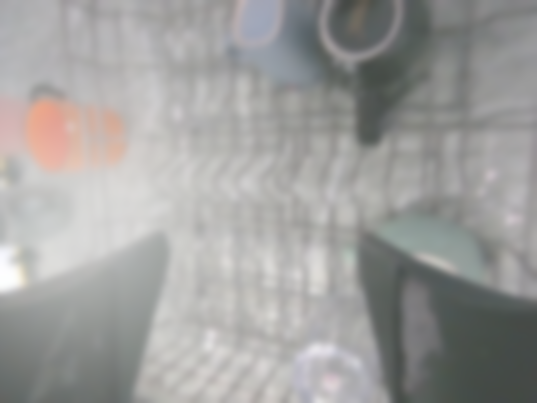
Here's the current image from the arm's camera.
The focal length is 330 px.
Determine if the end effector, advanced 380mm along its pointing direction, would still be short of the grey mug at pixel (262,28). Nope.
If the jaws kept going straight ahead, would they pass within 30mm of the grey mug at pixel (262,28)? Yep.
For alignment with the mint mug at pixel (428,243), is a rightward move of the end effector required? Yep.
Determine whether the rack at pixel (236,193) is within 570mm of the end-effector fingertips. Yep.
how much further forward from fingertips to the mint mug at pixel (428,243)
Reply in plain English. Close to 52mm.
